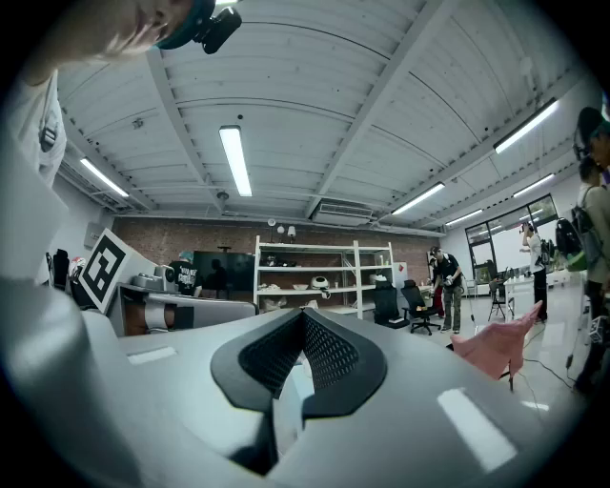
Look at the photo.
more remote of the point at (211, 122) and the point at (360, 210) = The point at (360, 210).
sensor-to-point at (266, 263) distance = 8.2 ft.
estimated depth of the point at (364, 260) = 11.6 ft.
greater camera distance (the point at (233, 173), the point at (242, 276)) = The point at (242, 276).
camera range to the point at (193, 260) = 7.4 ft.
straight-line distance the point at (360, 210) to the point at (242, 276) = 9.0 ft.
